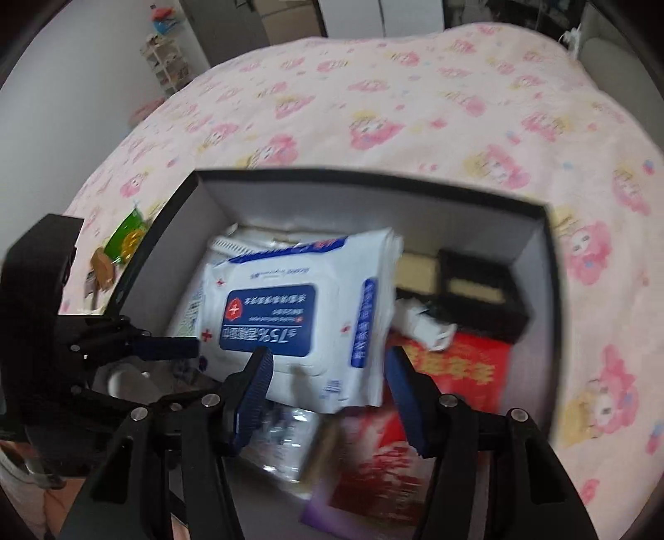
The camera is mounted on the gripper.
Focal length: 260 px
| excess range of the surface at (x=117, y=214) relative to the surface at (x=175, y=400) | 27.7 cm |
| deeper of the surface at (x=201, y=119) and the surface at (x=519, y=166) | The surface at (x=201, y=119) |
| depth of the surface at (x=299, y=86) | 44.3 cm |
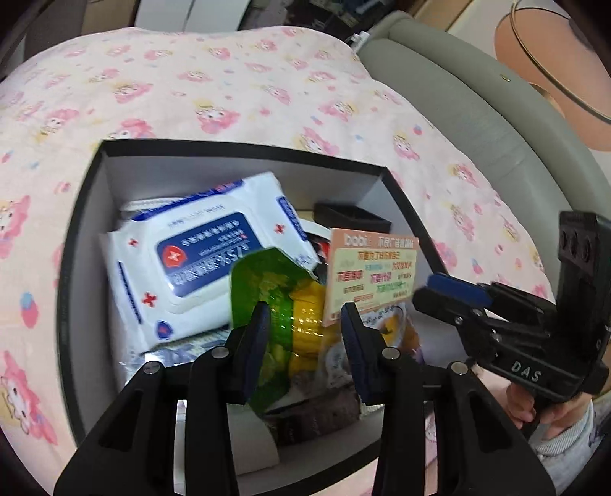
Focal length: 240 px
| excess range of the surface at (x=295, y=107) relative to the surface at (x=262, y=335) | 34.5 cm |
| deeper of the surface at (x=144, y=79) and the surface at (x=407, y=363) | The surface at (x=144, y=79) |
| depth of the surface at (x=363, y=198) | 29.6 cm |
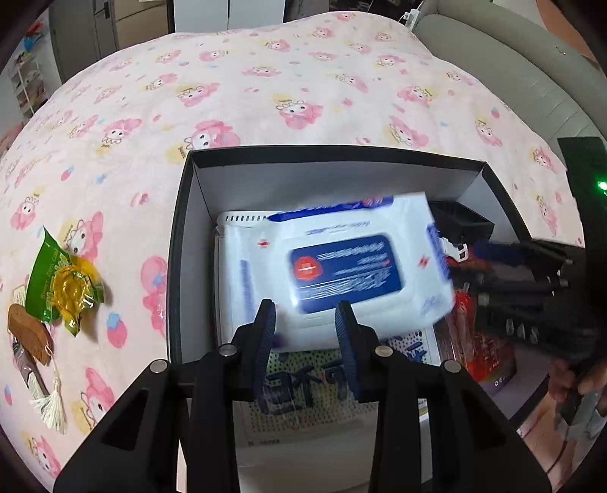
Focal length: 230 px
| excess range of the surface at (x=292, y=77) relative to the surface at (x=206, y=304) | 23.8 cm |
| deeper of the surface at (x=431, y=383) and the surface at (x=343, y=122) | The surface at (x=343, y=122) |
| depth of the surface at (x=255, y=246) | 16.2 cm |
